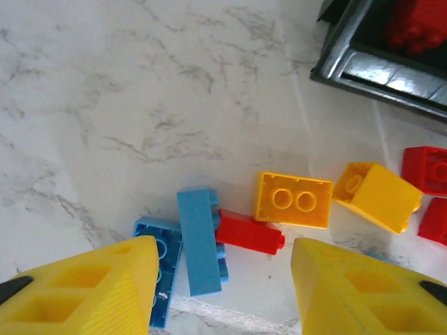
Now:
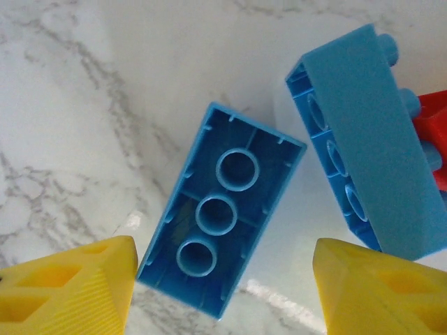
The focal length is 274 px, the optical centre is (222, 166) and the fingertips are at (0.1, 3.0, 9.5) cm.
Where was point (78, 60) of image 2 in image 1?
[59, 204]
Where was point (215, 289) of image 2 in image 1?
[157, 313]
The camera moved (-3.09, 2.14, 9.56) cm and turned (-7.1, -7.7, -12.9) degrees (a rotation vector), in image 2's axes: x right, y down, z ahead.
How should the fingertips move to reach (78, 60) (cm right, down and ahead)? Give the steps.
Match in image 1: (59, 204)
Lens distortion: small
Corrected for the turn = (59, 204) rotated by (7.1, 7.7, 12.9) degrees = (105, 138)
Parallax in y = 138 - 60 = 78 px
Pixels from centre = 138 - 166 = -28 px
Depth = (focal length × move down - pixels from centre × move ahead) / parallax = (274 × 2.14 - (-28) × 9.56) / 78 = (586.36 - (-267.68)) / 78 = 854.04 / 78 = 10.9 cm
Right of the camera = (x - centre x) × depth / focal length = (78 - 222) × 10.9 / 274 = -5.7 cm
Down from the camera = (y - centre y) × depth / focal length = (60 - 166) × 10.9 / 274 = -4.2 cm
From the fingertips = (right, down, depth) - fingertips = (-5.7, -4.2, 10.9) - (0.1, 3.0, 9.5) = (-5.8, -7.2, 1.4) cm
Between the fingers? no
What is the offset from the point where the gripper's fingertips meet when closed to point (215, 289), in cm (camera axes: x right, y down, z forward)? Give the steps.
Match in image 1: (157, 313)
Lens distortion: small
Corrected for the turn = (157, 313) rotated by (7.1, 7.7, 12.9) degrees = (172, 256)
Parallax in x = 172 - 215 = -43 px
Pixels from centre = 172 - 222 = -50 px
Depth = (focal length × move right - pixels from centre × move ahead) / parallax = (274 × (-3.09) - (-50) × 9.56) / (-43) = (-846.66 - (-478)) / (-43) = -368.66 / (-43) = 8.6 cm
Right of the camera = (x - centre x) × depth / focal length = (215 - 222) × 8.6 / 274 = -0.2 cm
Down from the camera = (y - centre y) × depth / focal length = (289 - 166) × 8.6 / 274 = 3.9 cm
From the fingertips = (right, down, depth) - fingertips = (-0.2, 3.9, 8.6) - (0.1, 3.0, 9.5) = (-0.3, 0.9, -0.9) cm
Between the fingers? yes
